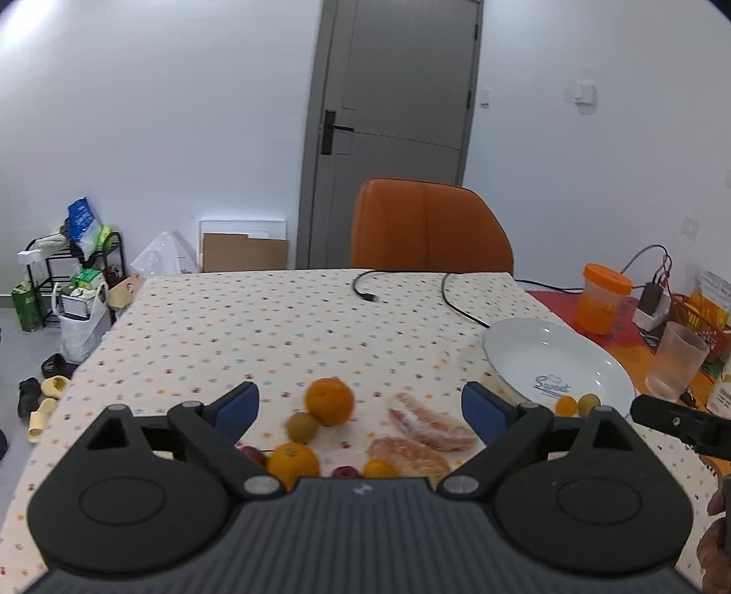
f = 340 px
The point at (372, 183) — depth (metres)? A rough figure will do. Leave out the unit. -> 0.7
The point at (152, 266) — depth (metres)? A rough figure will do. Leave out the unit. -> 1.4
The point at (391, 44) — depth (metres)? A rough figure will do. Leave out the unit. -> 1.3
